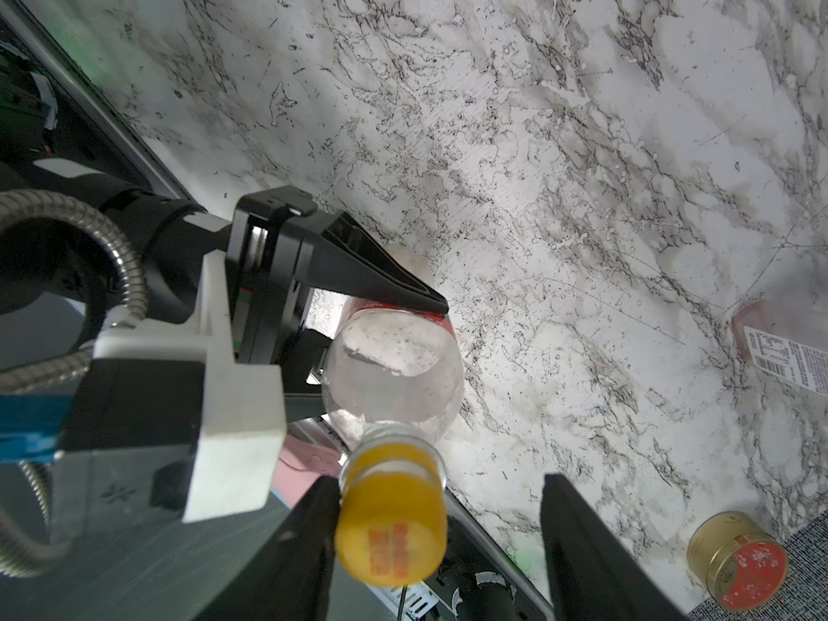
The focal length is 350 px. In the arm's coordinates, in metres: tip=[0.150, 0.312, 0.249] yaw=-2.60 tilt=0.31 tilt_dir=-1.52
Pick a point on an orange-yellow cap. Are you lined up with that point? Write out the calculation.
Orange-yellow cap: pixel (392, 532)
Going straight down, the gripper lands at: (448, 499)
Offset right in the picture ≈ -0.015 m
Offset up in the picture ≈ 0.000 m
Picture right, in the arm's axes = (cos(yaw), sin(yaw)) = (cos(-2.60), sin(-2.60)) = (-0.857, -0.516)
Picture up, in the arm's axes = (-sin(yaw), cos(yaw)) = (0.516, -0.857)
Move = offset right × picture right + offset up × picture up = -0.015 × (-0.857, -0.516) + 0.000 × (0.516, -0.857) = (0.013, 0.008) m
Target = tip + move = (0.150, 0.312) + (0.013, 0.008) = (0.163, 0.320) m
Length of the move = √(0.013² + 0.008²) = 0.015 m
Lined up (within 0.02 m)? 0.015 < 0.02, so yes
